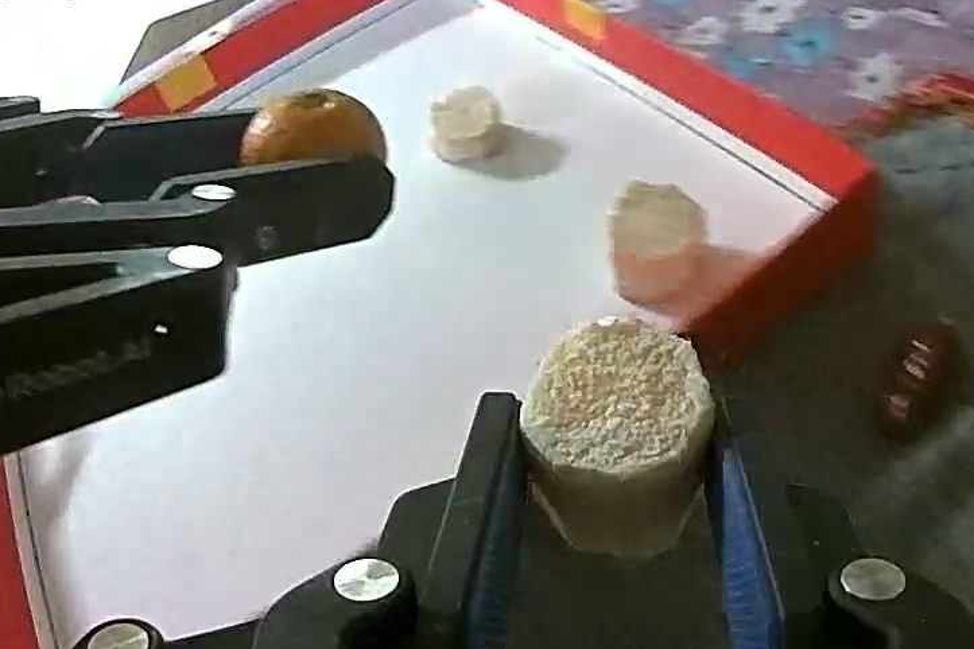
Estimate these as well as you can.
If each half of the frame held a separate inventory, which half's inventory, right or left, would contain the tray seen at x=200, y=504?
left

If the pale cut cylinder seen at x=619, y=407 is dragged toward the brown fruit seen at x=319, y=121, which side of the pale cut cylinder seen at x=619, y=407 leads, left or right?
left

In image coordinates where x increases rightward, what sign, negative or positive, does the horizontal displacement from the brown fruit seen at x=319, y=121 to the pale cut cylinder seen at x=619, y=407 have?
positive

